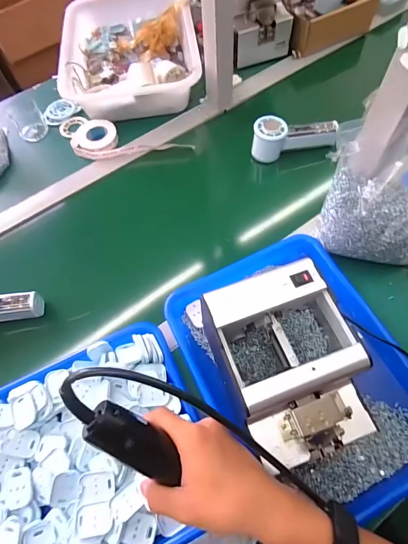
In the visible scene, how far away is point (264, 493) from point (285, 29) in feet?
2.636

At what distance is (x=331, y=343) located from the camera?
1.223ft

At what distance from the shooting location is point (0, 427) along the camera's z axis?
410 millimetres

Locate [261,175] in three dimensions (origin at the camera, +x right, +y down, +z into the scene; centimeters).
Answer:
(11.3, -18.9, 66.5)

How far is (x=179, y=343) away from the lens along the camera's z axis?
18.06 inches

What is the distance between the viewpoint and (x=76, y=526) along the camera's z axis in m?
0.360

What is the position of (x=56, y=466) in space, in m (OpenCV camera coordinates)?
(-0.169, 0.222, 0.389)

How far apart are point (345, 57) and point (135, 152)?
0.573 m

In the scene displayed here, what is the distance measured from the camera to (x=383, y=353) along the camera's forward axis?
1.454ft

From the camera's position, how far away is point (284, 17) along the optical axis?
675 millimetres

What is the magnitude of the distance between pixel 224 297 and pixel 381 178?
262 mm

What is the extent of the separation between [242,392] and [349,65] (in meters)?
0.857

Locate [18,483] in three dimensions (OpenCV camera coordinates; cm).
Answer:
(-21.5, 24.5, 39.5)

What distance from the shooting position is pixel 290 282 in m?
0.350

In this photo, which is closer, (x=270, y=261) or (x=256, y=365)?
(x=256, y=365)

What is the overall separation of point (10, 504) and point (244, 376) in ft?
0.978

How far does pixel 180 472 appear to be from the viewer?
11.87 inches

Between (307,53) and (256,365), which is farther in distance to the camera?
(307,53)

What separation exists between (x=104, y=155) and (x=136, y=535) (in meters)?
0.583

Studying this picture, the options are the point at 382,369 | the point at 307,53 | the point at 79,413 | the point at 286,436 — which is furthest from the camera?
the point at 307,53

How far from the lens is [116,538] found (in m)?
0.357

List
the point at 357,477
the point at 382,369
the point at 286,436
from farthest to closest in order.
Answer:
1. the point at 382,369
2. the point at 357,477
3. the point at 286,436

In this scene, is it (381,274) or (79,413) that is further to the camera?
(381,274)
